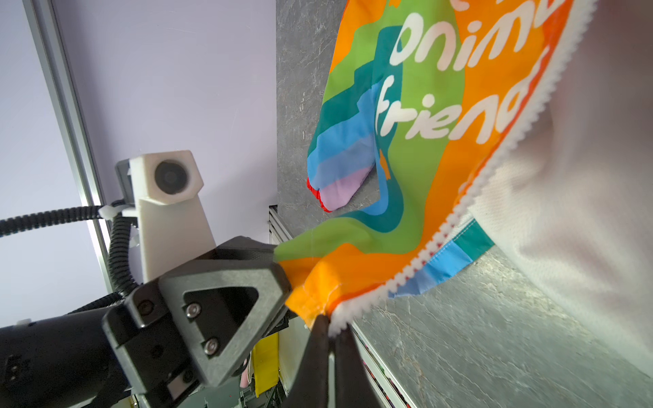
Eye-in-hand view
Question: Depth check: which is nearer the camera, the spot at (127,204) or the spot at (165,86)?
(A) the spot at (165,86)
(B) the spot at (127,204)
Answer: (B) the spot at (127,204)

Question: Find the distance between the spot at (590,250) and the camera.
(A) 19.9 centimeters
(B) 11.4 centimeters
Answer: (B) 11.4 centimeters

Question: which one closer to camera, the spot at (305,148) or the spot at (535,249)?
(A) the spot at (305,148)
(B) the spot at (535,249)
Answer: (B) the spot at (535,249)

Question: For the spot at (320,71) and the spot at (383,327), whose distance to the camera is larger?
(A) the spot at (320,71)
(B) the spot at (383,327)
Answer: (A) the spot at (320,71)

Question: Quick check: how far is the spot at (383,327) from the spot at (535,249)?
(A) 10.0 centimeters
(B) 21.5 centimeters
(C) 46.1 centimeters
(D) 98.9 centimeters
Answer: (B) 21.5 centimeters

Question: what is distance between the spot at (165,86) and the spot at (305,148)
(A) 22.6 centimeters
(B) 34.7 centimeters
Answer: (B) 34.7 centimeters

